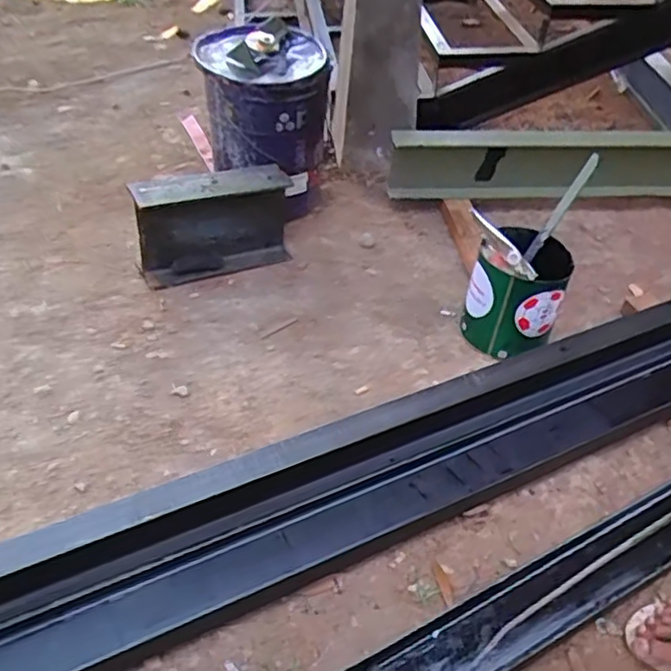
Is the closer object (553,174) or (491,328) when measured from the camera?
(491,328)

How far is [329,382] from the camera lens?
123.0cm

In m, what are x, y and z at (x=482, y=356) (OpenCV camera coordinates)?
(0.298, 0.043, 1.302)

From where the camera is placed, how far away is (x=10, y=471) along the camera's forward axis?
1057 mm

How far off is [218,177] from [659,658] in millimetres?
1178

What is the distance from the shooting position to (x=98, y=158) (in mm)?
1846

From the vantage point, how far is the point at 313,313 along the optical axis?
4.529ft

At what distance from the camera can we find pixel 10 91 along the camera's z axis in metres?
2.149

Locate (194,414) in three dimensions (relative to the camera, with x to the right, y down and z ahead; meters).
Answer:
(-0.252, 0.143, 1.153)

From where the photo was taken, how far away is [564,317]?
4.649 ft

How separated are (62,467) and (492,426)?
2.392 feet

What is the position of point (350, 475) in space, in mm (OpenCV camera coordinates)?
(24, 225, 1024)

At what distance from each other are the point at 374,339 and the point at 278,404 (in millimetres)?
261

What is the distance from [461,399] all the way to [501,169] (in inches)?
34.17

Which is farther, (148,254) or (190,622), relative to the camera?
(148,254)

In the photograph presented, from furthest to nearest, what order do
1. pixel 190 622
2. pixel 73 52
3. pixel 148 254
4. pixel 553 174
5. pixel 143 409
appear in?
pixel 73 52, pixel 553 174, pixel 148 254, pixel 143 409, pixel 190 622

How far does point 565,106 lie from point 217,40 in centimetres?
135.5

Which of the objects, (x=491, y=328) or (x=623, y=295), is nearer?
(x=491, y=328)

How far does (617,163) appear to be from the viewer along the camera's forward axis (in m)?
1.659

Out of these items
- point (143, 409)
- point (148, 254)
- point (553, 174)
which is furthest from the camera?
point (553, 174)

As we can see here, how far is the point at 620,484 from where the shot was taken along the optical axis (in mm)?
1091

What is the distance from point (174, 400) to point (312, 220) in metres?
0.663

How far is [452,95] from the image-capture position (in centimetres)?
194.7
